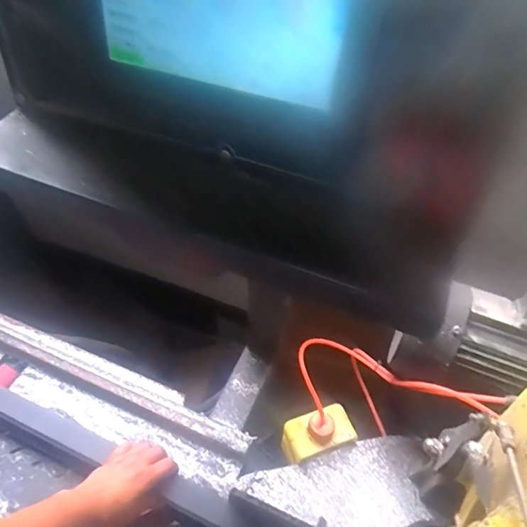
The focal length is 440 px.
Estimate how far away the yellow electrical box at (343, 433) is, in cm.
66.6
